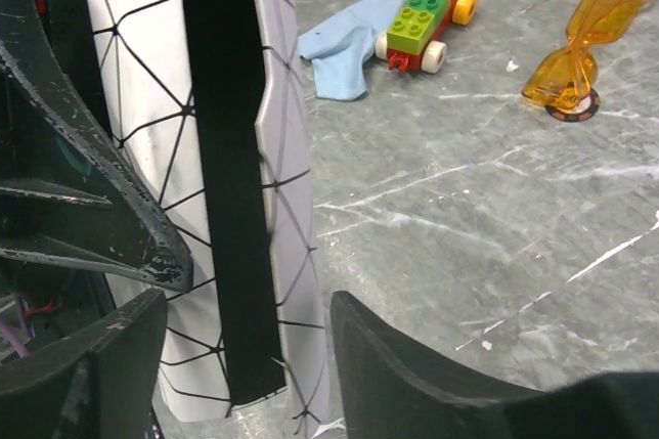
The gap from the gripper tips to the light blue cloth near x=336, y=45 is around 15.4 inches.
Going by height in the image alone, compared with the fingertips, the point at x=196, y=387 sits lower.
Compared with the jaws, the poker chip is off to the right.
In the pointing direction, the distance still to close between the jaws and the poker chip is 9.5 inches.
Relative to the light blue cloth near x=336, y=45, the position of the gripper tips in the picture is lower.
